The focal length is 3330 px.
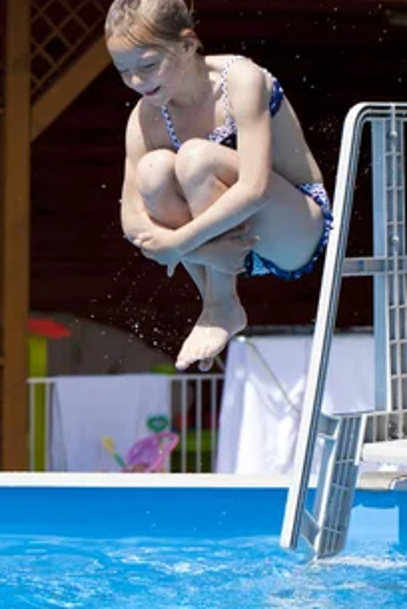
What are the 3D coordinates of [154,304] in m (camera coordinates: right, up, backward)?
(-0.33, 0.00, -22.75)

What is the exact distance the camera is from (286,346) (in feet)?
58.6

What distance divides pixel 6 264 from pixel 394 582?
5.44 meters

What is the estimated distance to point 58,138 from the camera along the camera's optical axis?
22.9 meters

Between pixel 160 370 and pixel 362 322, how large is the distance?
4.33 meters

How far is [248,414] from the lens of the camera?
17.7 m

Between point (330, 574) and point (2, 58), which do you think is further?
point (2, 58)

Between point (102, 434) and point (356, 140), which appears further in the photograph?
point (102, 434)

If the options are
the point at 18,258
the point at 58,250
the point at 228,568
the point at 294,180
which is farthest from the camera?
the point at 58,250

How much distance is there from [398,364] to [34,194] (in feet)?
33.3

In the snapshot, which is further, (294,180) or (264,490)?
(264,490)

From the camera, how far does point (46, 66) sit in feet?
73.5

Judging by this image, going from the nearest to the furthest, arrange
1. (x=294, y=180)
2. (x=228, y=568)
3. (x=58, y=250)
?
(x=294, y=180), (x=228, y=568), (x=58, y=250)

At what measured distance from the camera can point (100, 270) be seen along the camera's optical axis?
75.2ft

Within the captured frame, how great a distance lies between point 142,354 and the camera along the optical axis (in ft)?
70.7

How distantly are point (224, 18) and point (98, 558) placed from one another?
33.0 ft

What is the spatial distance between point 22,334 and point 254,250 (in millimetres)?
6771

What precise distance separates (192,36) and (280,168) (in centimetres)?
100

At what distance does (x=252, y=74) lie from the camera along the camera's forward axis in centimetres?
1041

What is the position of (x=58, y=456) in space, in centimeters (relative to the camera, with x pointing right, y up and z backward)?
(-78, -81, -1787)

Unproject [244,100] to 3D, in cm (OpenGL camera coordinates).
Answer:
(13, 63, -1034)

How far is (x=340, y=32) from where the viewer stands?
77.7 ft

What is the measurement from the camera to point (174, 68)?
398 inches
